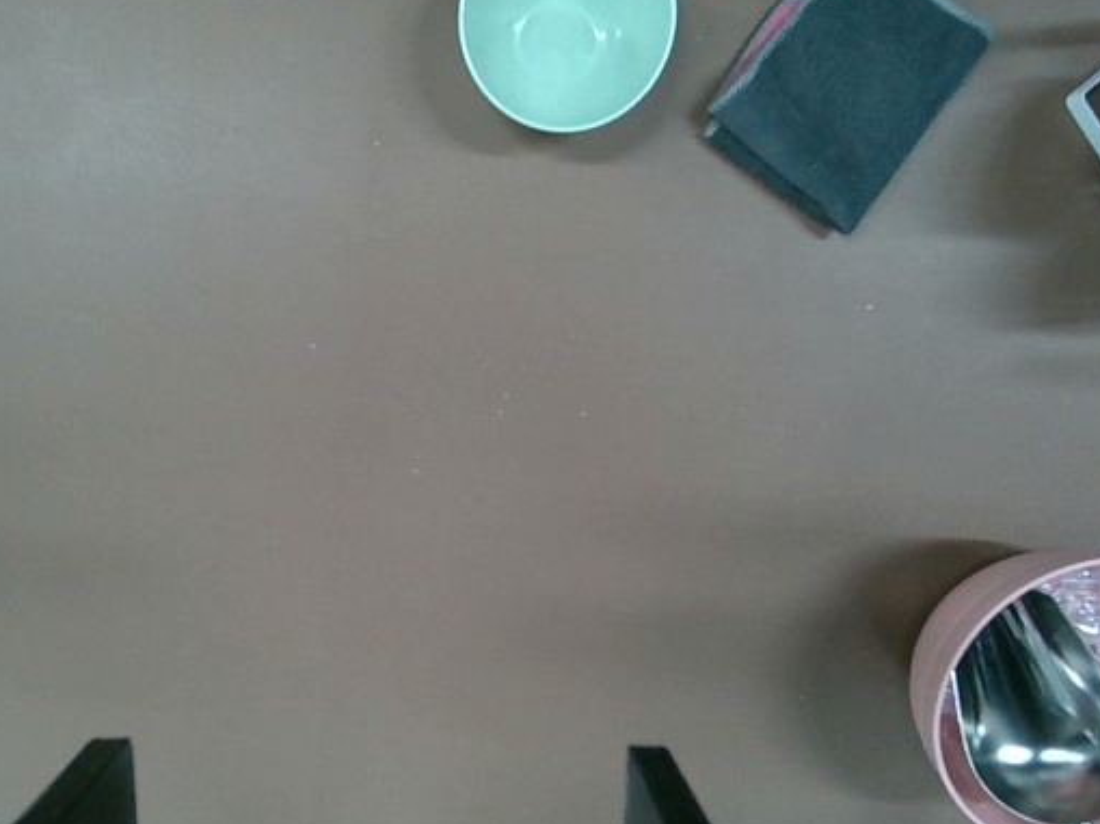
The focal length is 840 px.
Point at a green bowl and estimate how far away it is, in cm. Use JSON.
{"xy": [569, 18], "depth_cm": 49.0}
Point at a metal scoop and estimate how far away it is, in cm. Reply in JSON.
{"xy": [1044, 716], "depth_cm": 51.6}
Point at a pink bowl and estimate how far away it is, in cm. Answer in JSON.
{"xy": [967, 608], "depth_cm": 50.7}
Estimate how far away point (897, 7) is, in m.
0.48
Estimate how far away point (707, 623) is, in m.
0.58
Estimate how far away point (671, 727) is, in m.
0.59
